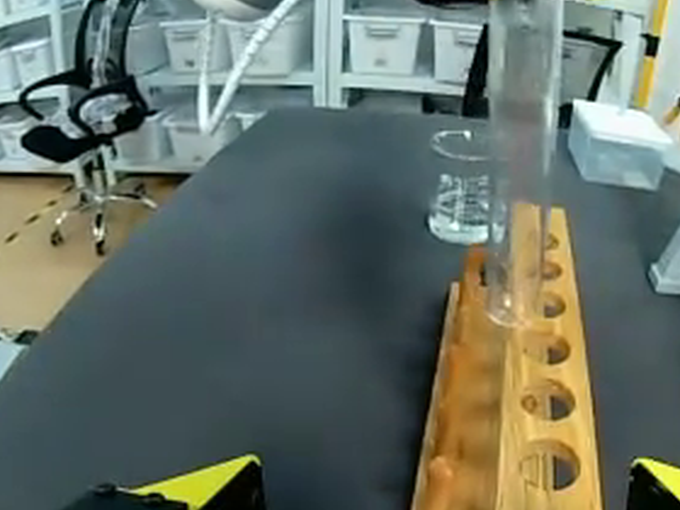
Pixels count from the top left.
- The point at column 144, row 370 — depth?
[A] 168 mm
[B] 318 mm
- [B]
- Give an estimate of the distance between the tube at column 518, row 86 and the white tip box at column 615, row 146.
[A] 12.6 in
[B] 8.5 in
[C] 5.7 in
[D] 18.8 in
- [D]
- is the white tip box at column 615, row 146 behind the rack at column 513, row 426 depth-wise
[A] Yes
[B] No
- [A]
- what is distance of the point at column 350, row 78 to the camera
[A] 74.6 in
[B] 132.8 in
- [A]
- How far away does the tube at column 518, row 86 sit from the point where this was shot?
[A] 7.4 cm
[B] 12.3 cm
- [B]
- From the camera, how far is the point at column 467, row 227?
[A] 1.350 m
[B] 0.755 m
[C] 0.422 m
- [C]
